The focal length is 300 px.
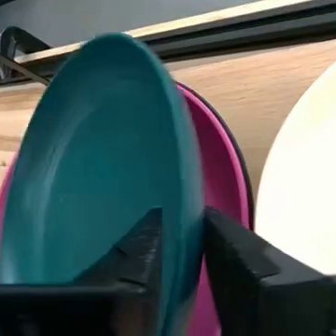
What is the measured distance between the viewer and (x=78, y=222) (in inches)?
7.62

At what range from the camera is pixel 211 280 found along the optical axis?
0.299 ft

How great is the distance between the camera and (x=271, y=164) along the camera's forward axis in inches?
5.39

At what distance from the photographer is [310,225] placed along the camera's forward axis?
14.0cm

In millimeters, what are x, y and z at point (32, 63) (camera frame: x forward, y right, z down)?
(395, -181, -140)

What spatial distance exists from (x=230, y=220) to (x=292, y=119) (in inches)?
2.80

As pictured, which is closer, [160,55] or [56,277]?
[56,277]

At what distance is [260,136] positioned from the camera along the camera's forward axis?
19.4cm

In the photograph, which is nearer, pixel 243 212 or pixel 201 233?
pixel 201 233

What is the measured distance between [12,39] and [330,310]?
0.48 meters

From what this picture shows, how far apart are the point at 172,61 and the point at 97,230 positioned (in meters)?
0.16

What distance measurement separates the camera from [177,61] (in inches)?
10.07

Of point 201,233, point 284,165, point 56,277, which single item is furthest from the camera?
point 56,277

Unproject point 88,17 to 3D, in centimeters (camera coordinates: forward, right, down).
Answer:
(193.0, -51.0, -97.2)

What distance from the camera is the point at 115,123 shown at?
7.07 inches

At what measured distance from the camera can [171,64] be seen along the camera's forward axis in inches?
10.15

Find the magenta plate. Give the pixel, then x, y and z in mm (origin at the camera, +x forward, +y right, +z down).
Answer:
[222,177], at (164, 29, 5)

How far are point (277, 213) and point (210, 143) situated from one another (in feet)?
0.17
